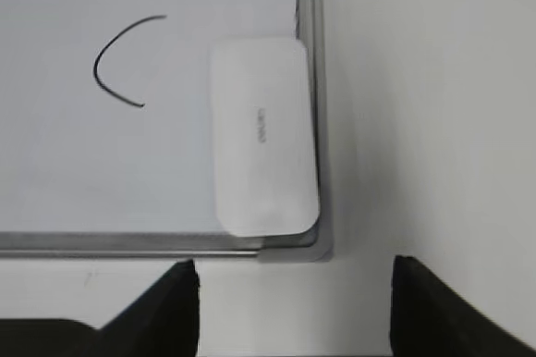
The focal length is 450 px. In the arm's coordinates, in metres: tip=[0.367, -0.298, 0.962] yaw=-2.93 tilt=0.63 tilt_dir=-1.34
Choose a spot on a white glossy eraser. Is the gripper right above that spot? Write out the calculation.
White glossy eraser: pixel (263, 137)
Where the gripper would land: (292, 287)
Error right in the image: about -0.017 m
Error up in the image: about 0.092 m
Image right, in the arm's axes = (cos(yaw), sin(yaw)) = (cos(-2.93), sin(-2.93)) = (-0.978, -0.210)
Image up, in the arm's axes = (-sin(yaw), cos(yaw)) = (0.210, -0.978)
Move = error right * image right + error up * image up = -0.017 * (-0.978, -0.210) + 0.092 * (0.210, -0.978) = (0.036, -0.086) m
Goal = tip + move = (0.367, -0.298) + (0.036, -0.086) = (0.403, -0.384) m
Length of the move = sqrt(0.036^2 + (-0.086)^2) = 0.093 m
Lined up (within 0.02 m)? 0.093 >= 0.02, so no
